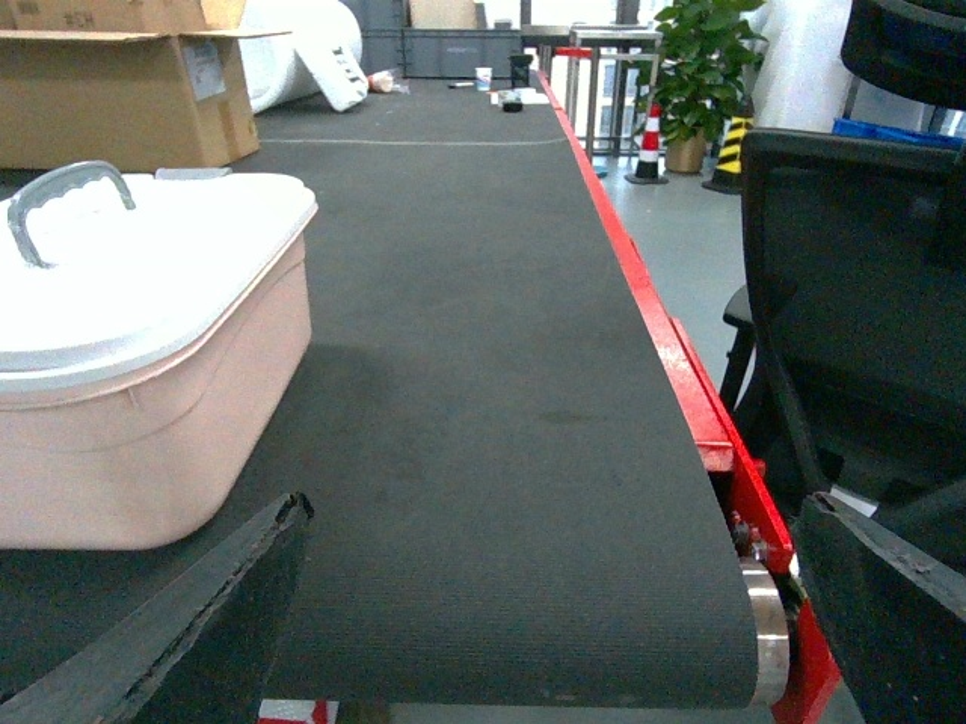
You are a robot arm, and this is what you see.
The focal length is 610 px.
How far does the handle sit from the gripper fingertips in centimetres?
Around 42.3 centimeters to the handle.
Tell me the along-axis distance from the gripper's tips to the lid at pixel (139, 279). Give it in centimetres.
Roughly 22.8 centimeters.
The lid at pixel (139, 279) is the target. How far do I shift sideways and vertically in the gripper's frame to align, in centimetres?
You'd move 20.4 centimeters to the left and 4.9 centimeters down.
